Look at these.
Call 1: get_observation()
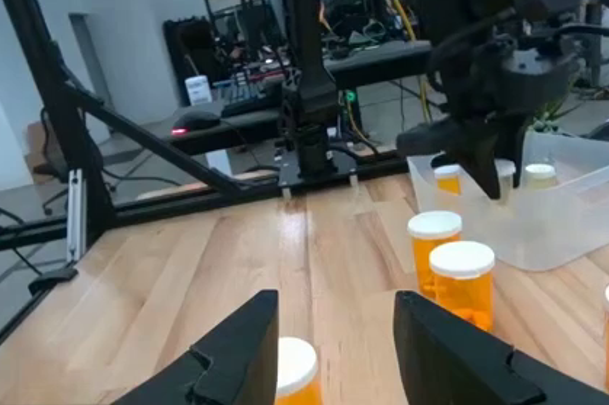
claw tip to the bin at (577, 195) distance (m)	0.366
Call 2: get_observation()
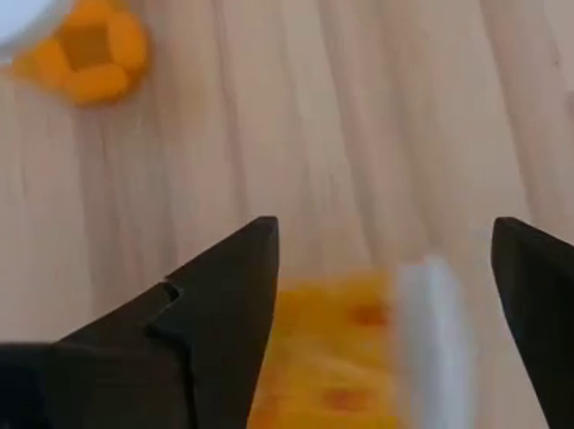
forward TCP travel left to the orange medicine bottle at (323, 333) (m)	0.035
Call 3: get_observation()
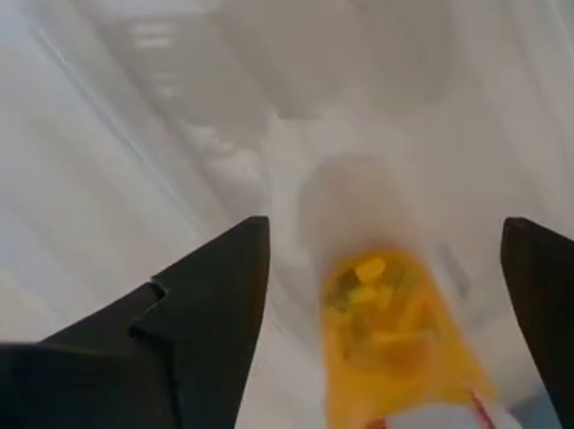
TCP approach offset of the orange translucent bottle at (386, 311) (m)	0.019
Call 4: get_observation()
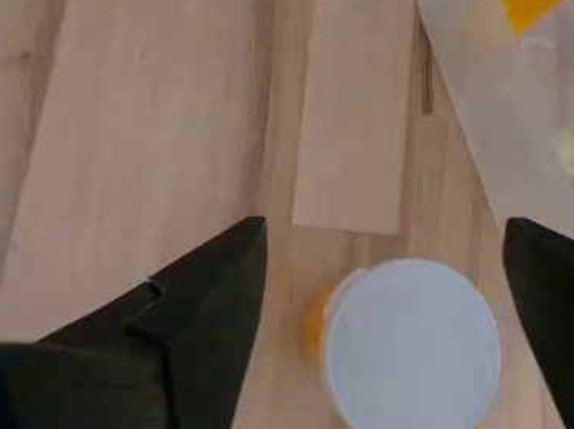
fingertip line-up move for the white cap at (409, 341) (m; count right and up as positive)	0.005, -0.032
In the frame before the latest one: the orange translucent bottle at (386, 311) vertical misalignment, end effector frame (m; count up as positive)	-0.035
